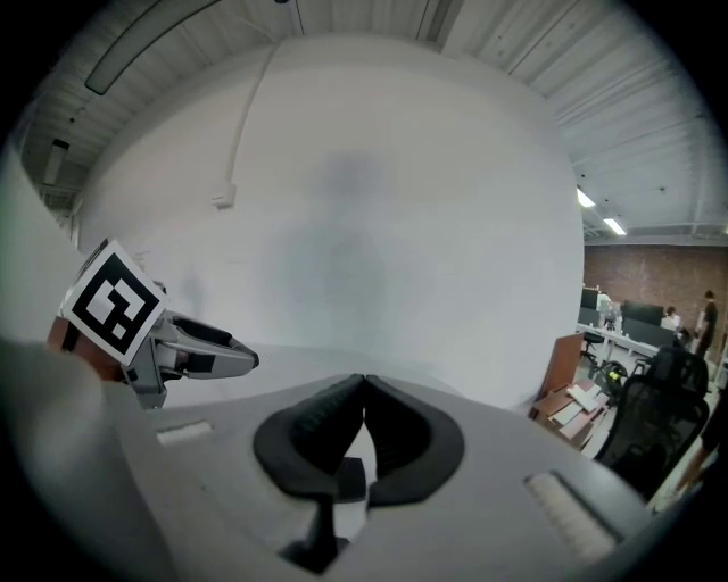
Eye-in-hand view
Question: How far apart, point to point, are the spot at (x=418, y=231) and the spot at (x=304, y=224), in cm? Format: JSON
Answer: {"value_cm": 39.8}

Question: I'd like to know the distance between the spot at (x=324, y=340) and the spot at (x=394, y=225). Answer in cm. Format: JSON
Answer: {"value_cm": 47.8}

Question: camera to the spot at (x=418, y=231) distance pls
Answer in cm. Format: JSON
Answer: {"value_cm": 57.2}

